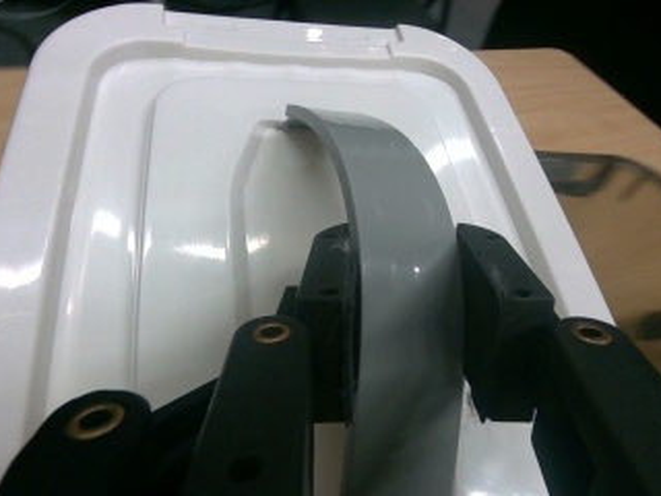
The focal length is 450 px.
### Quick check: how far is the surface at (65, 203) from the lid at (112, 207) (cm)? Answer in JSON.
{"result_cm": 1.2}

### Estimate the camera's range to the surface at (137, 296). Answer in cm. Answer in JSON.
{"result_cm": 11.7}

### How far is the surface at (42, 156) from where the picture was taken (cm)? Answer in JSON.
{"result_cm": 13.4}

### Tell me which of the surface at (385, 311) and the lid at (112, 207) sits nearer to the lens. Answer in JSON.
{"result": "surface at (385, 311)"}

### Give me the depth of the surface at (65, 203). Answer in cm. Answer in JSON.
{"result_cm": 12.8}

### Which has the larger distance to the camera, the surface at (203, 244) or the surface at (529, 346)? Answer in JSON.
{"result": "surface at (203, 244)"}

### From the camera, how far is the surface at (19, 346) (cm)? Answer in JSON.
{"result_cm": 10.0}

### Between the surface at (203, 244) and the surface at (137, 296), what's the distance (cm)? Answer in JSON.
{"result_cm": 2.3}

